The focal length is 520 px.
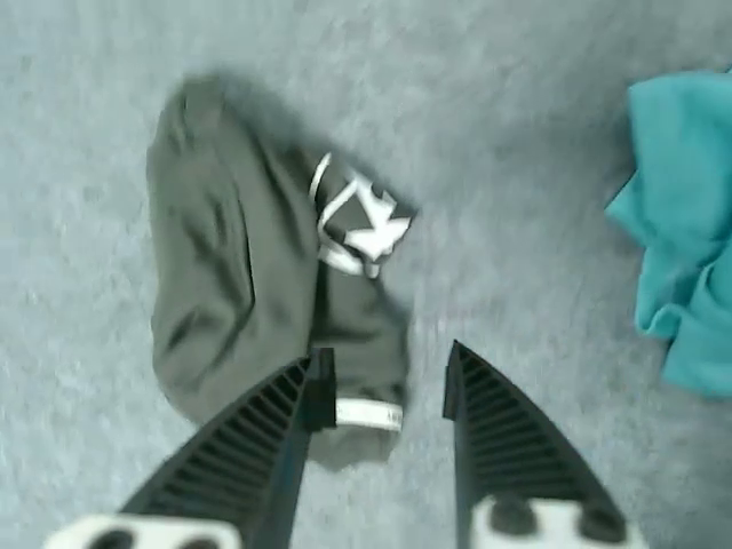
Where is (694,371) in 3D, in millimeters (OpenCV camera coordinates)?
(147, 42, 230)

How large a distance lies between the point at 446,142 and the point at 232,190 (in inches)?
4.28

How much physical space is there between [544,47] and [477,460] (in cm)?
22.4

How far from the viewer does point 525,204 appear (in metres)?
0.256

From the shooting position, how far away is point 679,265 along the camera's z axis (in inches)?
9.37

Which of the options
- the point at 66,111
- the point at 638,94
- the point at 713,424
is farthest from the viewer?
the point at 66,111

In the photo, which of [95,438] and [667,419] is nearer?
[667,419]

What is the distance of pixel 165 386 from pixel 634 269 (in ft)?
0.766

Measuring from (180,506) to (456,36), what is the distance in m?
0.248

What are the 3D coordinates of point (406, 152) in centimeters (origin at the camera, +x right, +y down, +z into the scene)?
(2.2, -6.3, 26.6)

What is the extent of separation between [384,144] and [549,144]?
0.267 ft

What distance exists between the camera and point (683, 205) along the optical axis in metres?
0.227

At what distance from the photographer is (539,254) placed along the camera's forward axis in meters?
0.256

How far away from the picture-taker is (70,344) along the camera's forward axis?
308 mm

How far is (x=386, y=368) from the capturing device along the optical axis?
25.9cm

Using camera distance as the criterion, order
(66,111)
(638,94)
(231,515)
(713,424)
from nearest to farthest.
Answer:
1. (231,515)
2. (638,94)
3. (713,424)
4. (66,111)

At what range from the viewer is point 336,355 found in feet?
0.843

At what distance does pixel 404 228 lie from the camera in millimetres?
256

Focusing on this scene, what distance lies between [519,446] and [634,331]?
185 millimetres

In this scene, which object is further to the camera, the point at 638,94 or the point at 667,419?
the point at 667,419

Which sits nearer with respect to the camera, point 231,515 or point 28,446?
point 231,515

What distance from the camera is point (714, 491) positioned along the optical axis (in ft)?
0.813

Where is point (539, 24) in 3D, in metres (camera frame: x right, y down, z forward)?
(0.085, -0.122, 0.252)
